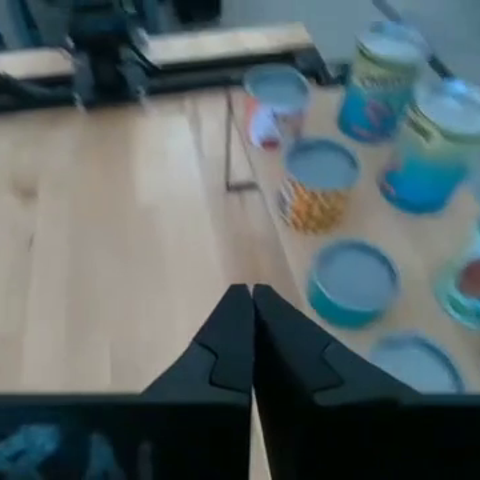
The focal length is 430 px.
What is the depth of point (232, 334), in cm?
7.8
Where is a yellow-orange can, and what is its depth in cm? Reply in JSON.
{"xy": [323, 168], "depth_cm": 36.5}
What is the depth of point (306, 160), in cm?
37.0
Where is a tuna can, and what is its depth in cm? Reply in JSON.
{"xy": [352, 286], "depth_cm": 32.1}
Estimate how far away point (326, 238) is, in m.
0.39
